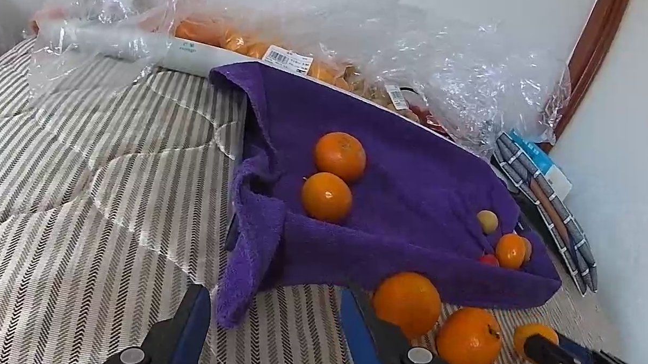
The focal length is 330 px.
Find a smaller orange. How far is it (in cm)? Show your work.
Pixel: (327, 197)
Opposite edges: (301, 191), (351, 201)
Size in the image = sqrt((351 - 301)^2 + (201 - 191)^2) = 51 px
True size: about 3.2 cm
Distance = focal length * true size / size in the image = 330 * 3.2 / 51 = 20.7 cm
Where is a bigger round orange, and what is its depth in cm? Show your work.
Pixel: (339, 154)
Opposite edges: (315, 144), (365, 165)
Size in the image = sqrt((365 - 315)^2 + (165 - 144)^2) = 54 px
True size: about 4.1 cm
Distance = focal length * true size / size in the image = 330 * 4.1 / 54 = 25.1 cm
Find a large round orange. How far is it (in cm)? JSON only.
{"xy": [408, 301], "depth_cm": 16.0}
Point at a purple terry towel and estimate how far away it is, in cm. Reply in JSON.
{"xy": [419, 193], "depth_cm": 28.8}
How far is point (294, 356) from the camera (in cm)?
14.5
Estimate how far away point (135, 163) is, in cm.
19.9
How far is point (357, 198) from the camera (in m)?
0.248
